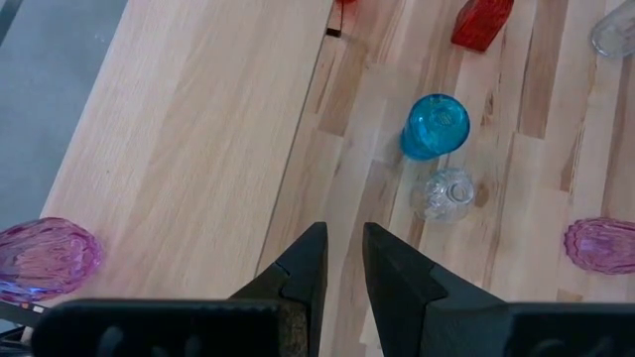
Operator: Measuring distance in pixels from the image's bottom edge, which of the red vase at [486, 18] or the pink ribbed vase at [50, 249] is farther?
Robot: The red vase
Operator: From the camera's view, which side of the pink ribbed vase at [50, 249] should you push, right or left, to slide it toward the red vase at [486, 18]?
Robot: Left
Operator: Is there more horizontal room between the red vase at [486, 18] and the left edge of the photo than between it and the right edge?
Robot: Yes
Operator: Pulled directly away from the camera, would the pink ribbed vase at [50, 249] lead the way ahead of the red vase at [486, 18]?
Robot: No
